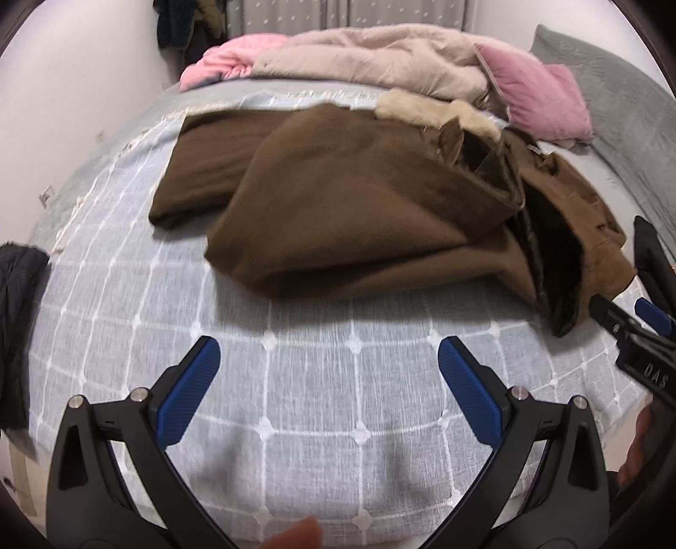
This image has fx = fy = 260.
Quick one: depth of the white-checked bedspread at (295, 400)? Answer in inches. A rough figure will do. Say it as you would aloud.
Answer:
Six inches.
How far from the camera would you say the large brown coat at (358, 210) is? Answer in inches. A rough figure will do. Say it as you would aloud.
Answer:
Seven inches.
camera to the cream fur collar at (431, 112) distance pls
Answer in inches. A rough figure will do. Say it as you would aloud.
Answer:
Seventeen inches.
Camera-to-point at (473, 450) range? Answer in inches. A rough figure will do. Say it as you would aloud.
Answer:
Five inches.
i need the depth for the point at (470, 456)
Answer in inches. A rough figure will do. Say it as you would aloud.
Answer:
Five inches.
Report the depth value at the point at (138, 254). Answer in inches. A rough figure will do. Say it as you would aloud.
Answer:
Nine inches.
